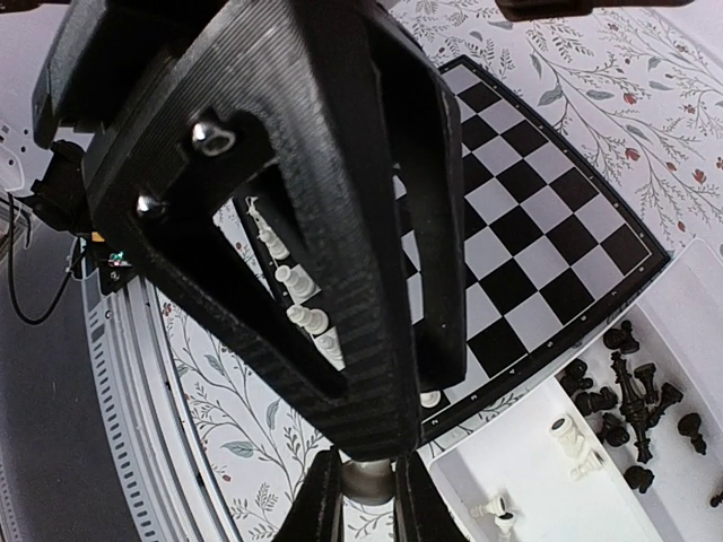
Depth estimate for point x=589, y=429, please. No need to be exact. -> 8 in
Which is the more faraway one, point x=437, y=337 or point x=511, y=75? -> point x=511, y=75
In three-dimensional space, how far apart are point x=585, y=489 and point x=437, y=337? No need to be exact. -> 9 in
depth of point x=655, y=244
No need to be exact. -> 9 in
